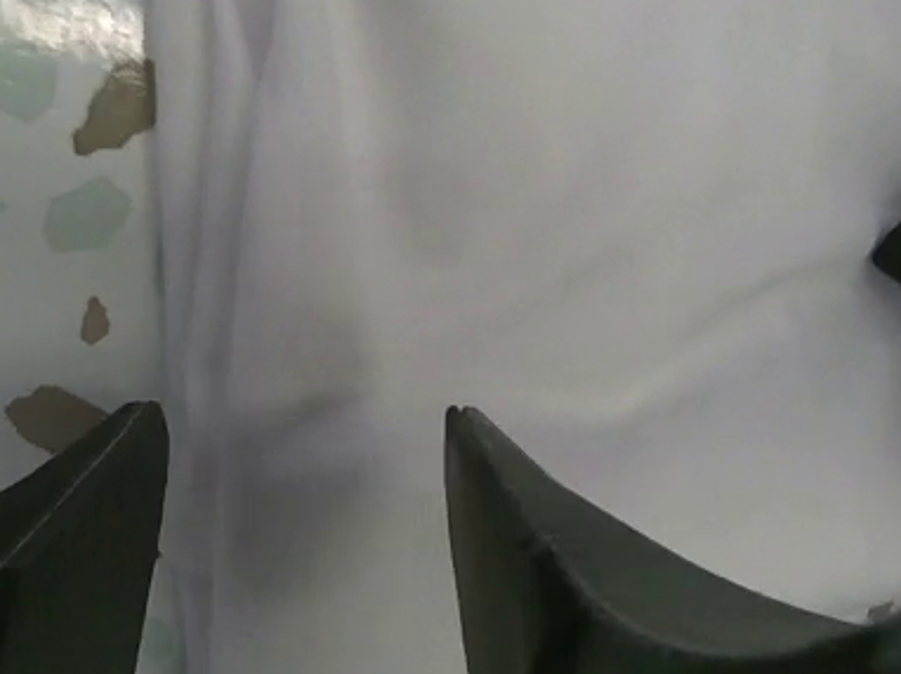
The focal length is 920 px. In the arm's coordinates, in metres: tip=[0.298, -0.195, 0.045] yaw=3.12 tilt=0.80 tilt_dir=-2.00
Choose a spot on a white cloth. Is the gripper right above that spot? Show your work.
White cloth: at (564, 53)
Where the gripper would land: (259, 393)
Offset right in the image ≈ 0.059 m
Offset up in the image ≈ 0.063 m
Image right, in the arm's axes = (cos(yaw), sin(yaw)) = (cos(3.12), sin(3.12)) = (-1.000, 0.022)
Image up, in the arm's axes = (-sin(yaw), cos(yaw)) = (-0.022, -1.000)
Move = offset right × image right + offset up × image up = 0.059 × (-1.000, 0.022) + 0.063 × (-0.022, -1.000) = (-0.060, -0.062) m
Target = tip + move = (0.298, -0.195) + (-0.060, -0.062) = (0.238, -0.257) m
Distance to move = √((-0.060)² + (-0.062)²) = 0.086 m
Lined up (within 0.02 m)? 0.086 ≥ 0.02, so no
